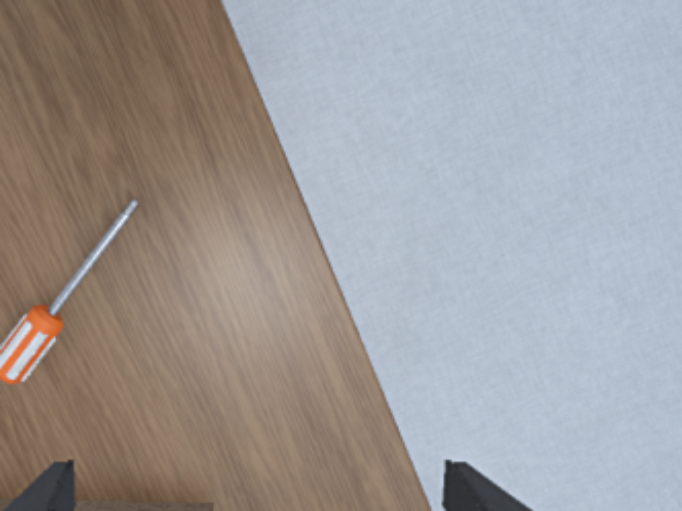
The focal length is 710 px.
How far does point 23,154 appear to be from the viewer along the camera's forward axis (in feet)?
1.30

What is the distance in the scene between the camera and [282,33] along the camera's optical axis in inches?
43.84

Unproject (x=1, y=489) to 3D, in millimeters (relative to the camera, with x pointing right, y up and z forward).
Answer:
(-216, -150, 422)

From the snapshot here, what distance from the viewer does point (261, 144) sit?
0.42 meters

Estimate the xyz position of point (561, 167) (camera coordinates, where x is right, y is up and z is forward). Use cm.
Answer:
(34.9, 14.4, 123.8)

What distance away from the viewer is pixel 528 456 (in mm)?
1305

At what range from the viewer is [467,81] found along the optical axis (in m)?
1.19

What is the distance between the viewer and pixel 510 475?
4.275 feet

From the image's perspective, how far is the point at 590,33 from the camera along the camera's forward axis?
1215 mm

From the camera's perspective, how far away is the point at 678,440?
1.35 meters

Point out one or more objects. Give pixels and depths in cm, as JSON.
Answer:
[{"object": "screwdriver", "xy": [48, 319], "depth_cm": 39.3}]
